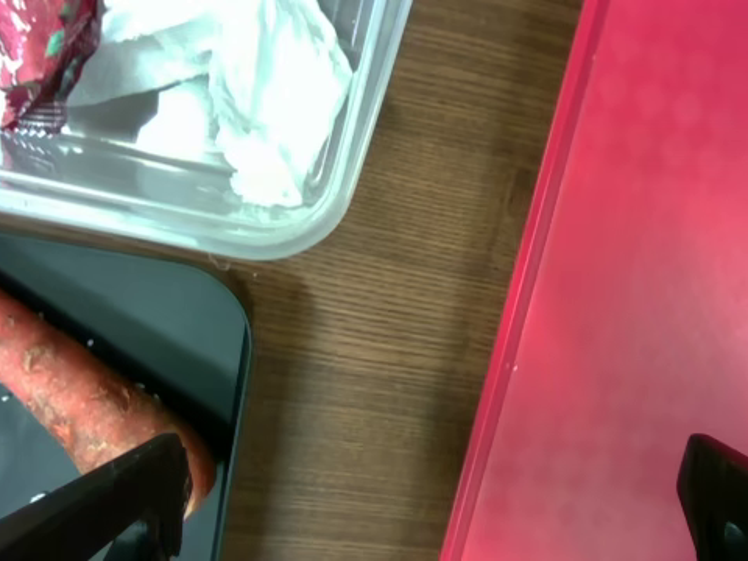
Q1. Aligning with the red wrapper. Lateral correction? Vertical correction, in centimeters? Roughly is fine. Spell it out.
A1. Eleven centimetres left / seven centimetres up.

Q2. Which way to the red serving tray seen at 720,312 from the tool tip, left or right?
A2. Right.

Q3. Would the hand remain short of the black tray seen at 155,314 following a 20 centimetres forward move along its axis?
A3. No.

